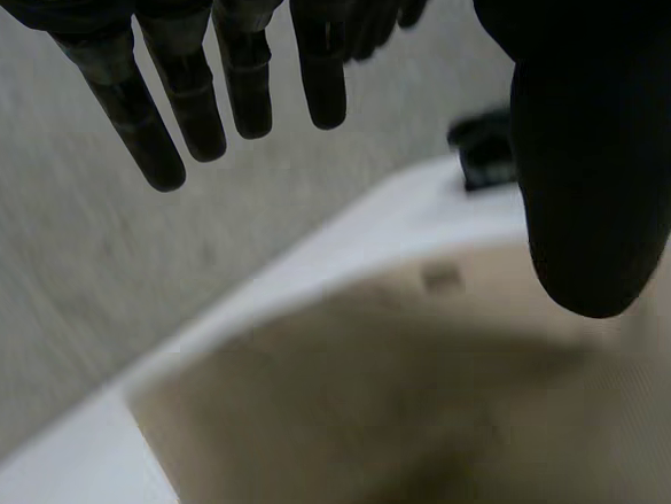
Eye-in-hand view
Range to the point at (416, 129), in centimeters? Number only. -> 97.9
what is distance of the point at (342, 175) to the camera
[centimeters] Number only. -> 83.7
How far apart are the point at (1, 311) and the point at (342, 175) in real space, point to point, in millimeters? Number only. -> 558
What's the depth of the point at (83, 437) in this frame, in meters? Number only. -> 0.448
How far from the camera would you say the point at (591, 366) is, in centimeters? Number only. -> 22.7
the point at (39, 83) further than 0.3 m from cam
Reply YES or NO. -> YES.
